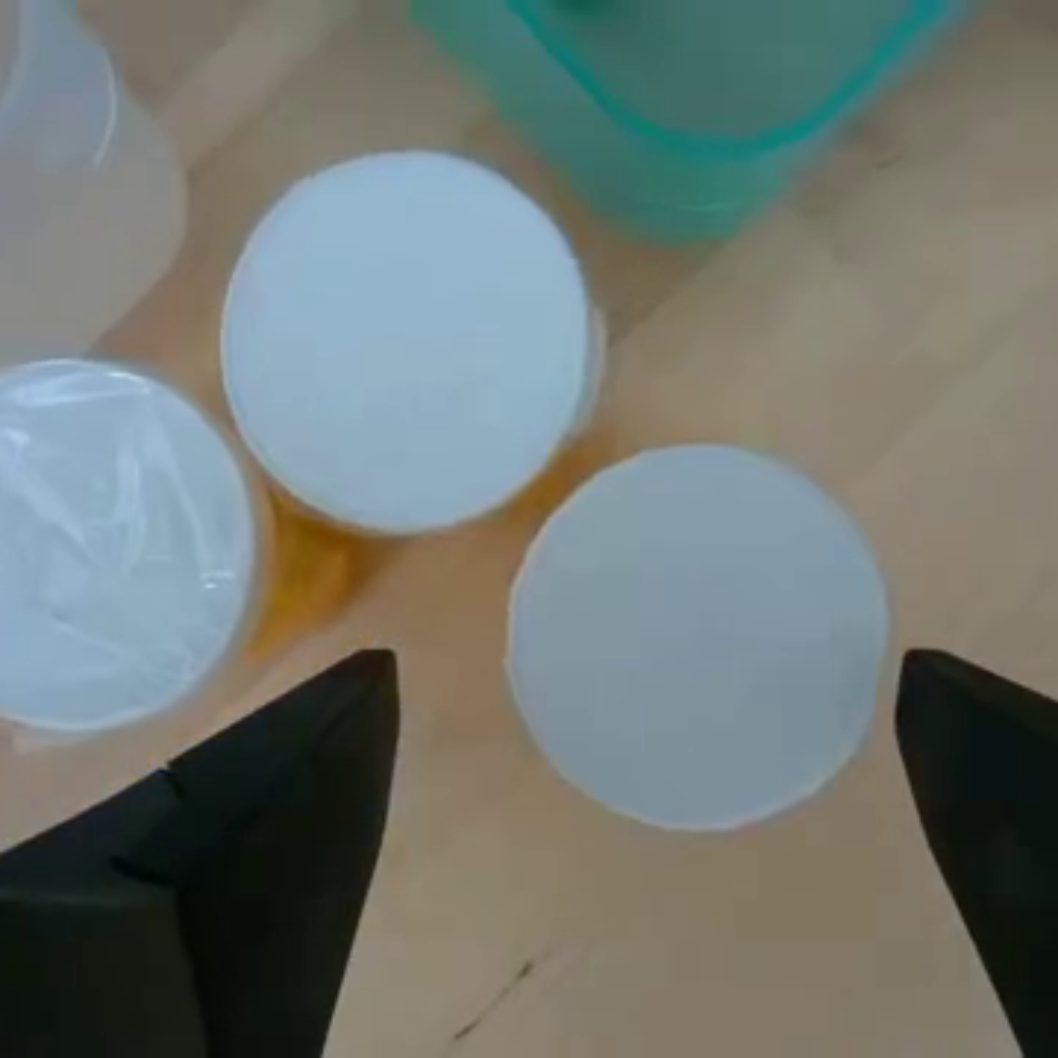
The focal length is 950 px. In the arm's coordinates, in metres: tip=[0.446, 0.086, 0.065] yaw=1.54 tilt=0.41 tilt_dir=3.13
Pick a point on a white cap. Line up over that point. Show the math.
White cap: pixel (700, 592)
Spot straight below the gripper: (641, 701)
Offset right in the image ≈ 0.008 m
Offset up in the image ≈ 0.012 m
Image right, in the arm's axes = (cos(yaw), sin(yaw)) = (cos(1.54), sin(1.54)) = (0.031, 1.000)
Image up, in the arm's axes = (-sin(yaw), cos(yaw)) = (-1.000, 0.031)
Move = offset right × image right + offset up × image up = 0.008 × (0.031, 1.000) + 0.012 × (-1.000, 0.031) = (-0.012, 0.008) m
New position = tip + move = (0.446, 0.086) + (-0.012, 0.008) = (0.434, 0.094) m
Distance to move = √((-0.012)² + 0.008²) = 0.014 m
Lined up before moving (within 0.02 m)? 0.014 < 0.02, so yes
